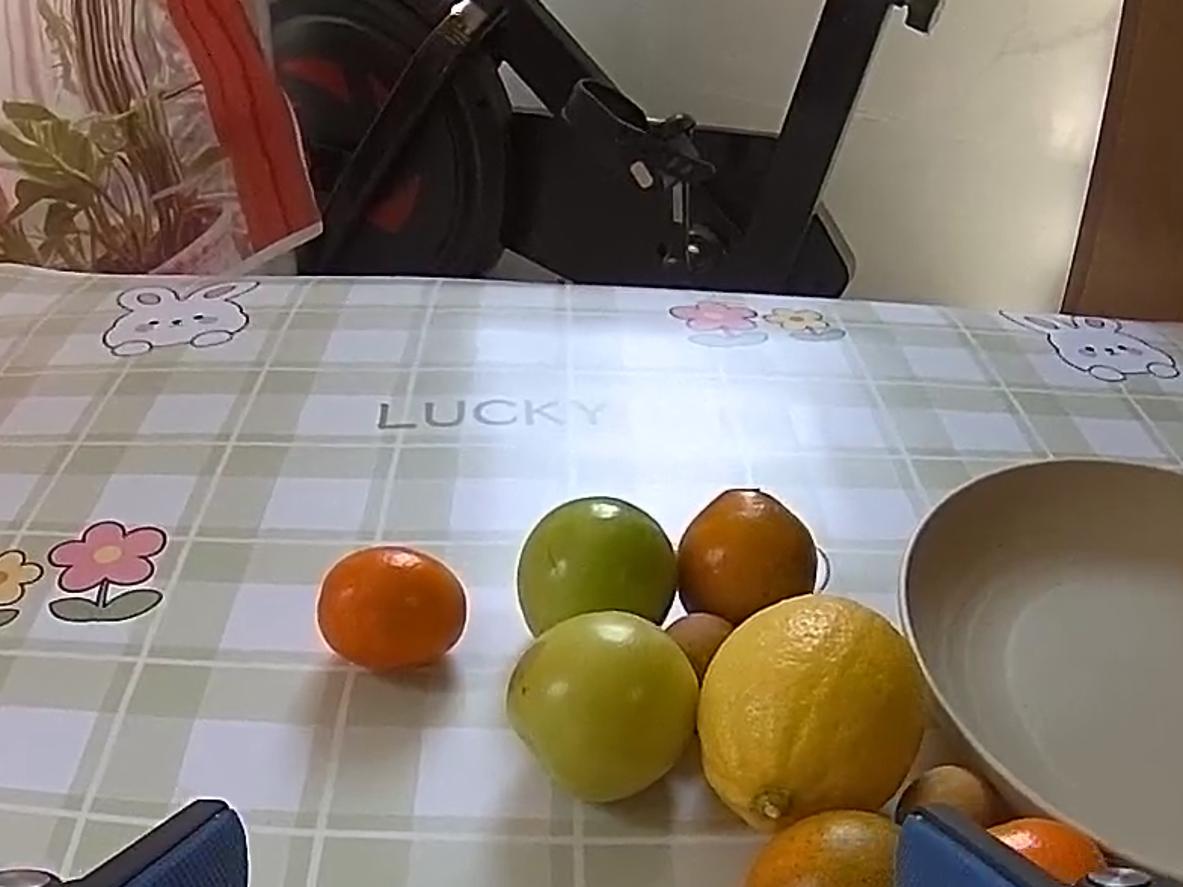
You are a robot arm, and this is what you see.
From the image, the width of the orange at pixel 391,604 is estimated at 42 millimetres.
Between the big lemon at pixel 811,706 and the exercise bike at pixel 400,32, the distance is 1128 millimetres.
